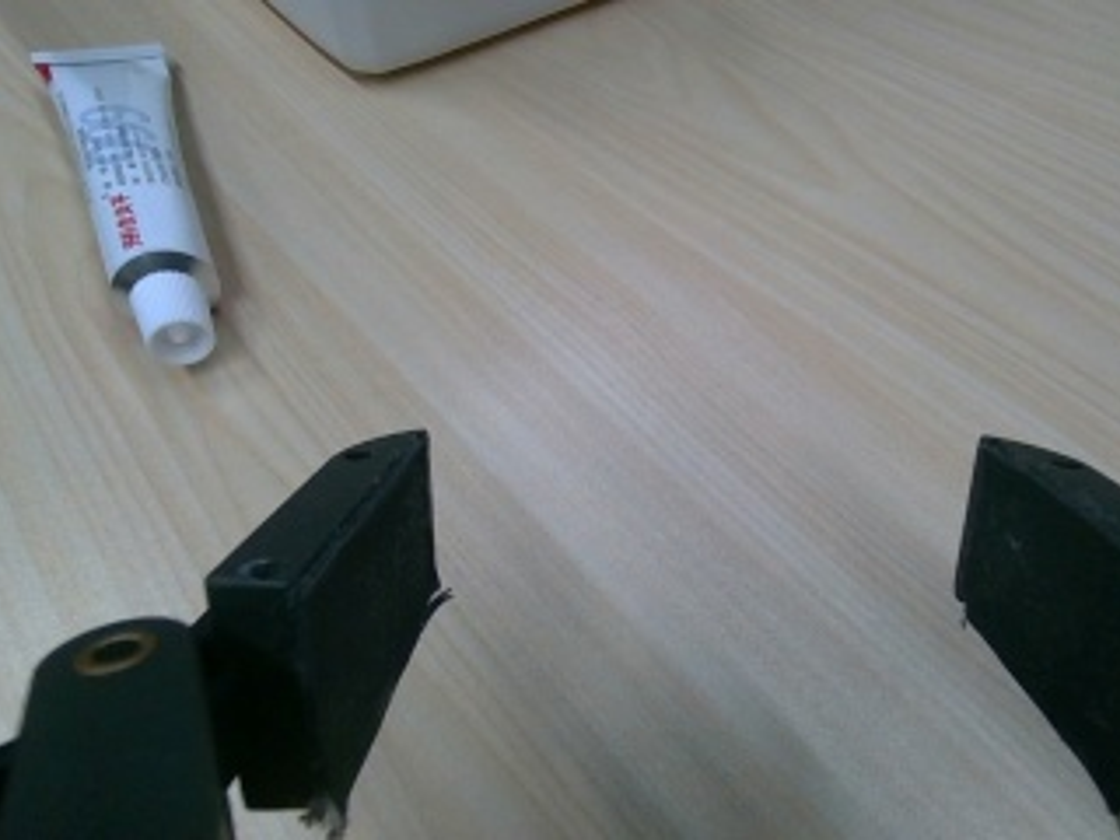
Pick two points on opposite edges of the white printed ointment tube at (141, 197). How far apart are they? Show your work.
Actual size ~ 2.2 cm
Edge pixels: (91, 216), (186, 182)
Apparent size = sqrt((186 - 91)**2 + (216 - 182)**2) = 101 px
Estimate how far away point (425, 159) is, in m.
0.218
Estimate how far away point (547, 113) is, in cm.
23.2
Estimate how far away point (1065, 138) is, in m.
0.237
